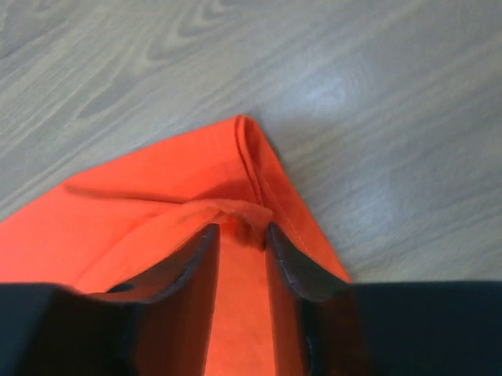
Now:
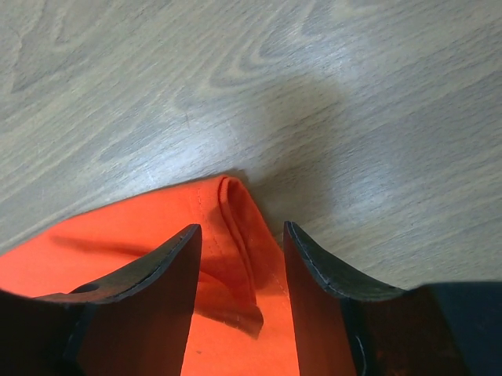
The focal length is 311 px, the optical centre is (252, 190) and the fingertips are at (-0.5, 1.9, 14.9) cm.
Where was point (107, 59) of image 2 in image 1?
[85, 20]
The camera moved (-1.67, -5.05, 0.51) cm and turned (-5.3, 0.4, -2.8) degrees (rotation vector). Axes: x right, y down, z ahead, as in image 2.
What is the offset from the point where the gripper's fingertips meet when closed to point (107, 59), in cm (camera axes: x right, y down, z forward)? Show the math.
Same point in image 1: (85, 20)
Lens distortion: small
Corrected for the turn = (85, 20) rotated by (5.3, -0.4, 2.8) degrees = (82, -29)
Disparity in y = -29 - 59 = -88 px
Pixels from centre = -29 - 190 = -219 px
Depth = (focal length × move down - pixels from centre × move ahead) / disparity = (311 × (-5.05) - (-219) × 0.51) / (-88) = (-1570.55 - (-111.69)) / (-88) = -1458.86 / (-88) = 16.6 cm
Right of the camera = (x - centre x) × depth / focal length = (107 - 252) × 16.6 / 311 = -7.7 cm
Down from the camera = (y - centre y) × depth / focal length = (59 - 190) × 16.6 / 311 = -7.0 cm
From the fingertips = (right, down, depth) - fingertips = (-7.7, -7.0, 16.6) - (-0.5, 1.9, 14.9) = (-7.2, -8.9, 1.7) cm
Between the fingers? no
